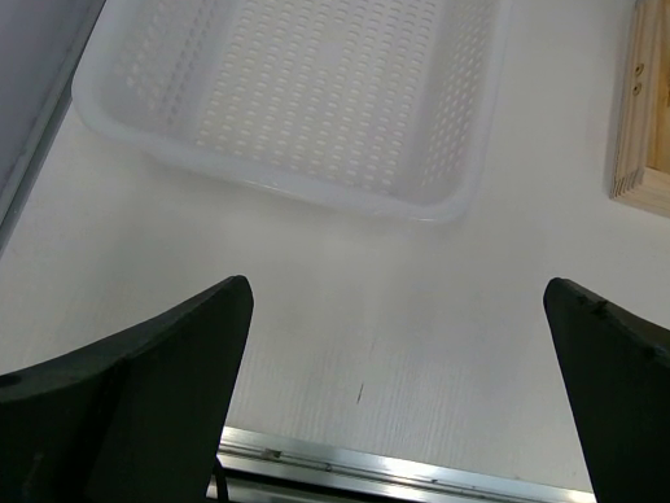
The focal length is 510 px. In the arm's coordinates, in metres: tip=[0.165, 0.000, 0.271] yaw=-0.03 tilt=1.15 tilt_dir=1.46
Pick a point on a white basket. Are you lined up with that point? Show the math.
White basket: at (307, 53)
Going straight down, the gripper lands at: (341, 336)
Offset right in the image ~ -0.042 m
Offset up in the image ~ 0.247 m
Image right, in the arm's axes = (cos(yaw), sin(yaw)) = (cos(-0.03), sin(-0.03)) = (1.000, -0.030)
Image up, in the arm's axes = (-sin(yaw), cos(yaw)) = (0.030, 1.000)
Move = offset right * image right + offset up * image up = -0.042 * (1.000, -0.030) + 0.247 * (0.030, 1.000) = (-0.035, 0.248) m
Goal = tip + move = (0.165, 0.000) + (-0.035, 0.248) = (0.130, 0.248) m
Distance to move = sqrt((-0.035)**2 + 0.248**2) = 0.250 m
Lined up (within 0.02 m)? 0.250 >= 0.02, so no
